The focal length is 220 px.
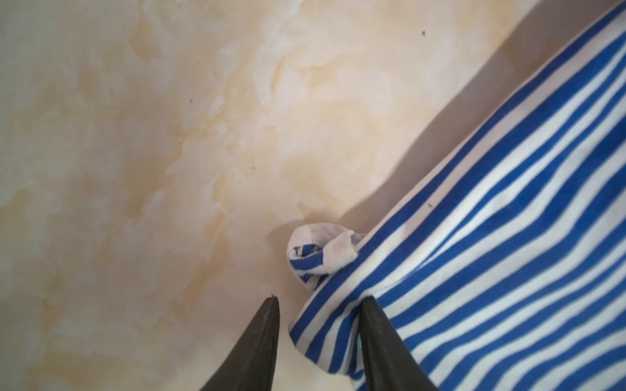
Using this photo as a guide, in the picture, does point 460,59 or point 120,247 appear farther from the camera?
point 120,247

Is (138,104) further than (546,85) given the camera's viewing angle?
Yes

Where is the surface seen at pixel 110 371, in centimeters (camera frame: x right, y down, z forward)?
(-11.9, 9.9, 12.6)

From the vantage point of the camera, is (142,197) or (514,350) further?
(142,197)

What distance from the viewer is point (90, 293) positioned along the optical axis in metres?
0.12

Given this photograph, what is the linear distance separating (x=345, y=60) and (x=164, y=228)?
0.398 ft

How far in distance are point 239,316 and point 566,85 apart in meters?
0.16

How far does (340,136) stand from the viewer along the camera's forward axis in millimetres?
102

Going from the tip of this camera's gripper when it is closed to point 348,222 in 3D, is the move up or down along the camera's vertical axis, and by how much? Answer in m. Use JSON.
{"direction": "up", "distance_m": 0.036}

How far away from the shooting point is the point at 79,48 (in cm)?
11.7

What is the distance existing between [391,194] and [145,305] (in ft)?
0.47

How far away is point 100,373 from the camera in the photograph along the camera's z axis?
127 millimetres

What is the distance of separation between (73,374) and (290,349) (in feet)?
0.44

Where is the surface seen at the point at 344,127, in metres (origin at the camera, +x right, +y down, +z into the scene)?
(0.013, -0.027, 0.101)

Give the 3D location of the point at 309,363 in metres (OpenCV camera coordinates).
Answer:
(-0.004, 0.082, 0.111)

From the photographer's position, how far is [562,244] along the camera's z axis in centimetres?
8.4

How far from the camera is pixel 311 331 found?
8.8 cm

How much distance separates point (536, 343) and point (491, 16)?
5.08 inches

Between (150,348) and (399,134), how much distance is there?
0.556 feet

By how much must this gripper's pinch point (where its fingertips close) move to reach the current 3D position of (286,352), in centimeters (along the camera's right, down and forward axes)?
(-1.5, 2.7, 1.8)

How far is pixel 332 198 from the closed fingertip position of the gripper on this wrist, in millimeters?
48

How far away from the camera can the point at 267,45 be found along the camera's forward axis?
4.09 inches

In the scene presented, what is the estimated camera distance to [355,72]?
0.10 metres

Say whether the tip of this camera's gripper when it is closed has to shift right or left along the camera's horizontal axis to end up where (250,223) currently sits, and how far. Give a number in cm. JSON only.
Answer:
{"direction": "left", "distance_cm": 3.2}

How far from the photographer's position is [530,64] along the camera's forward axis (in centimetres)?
9.0
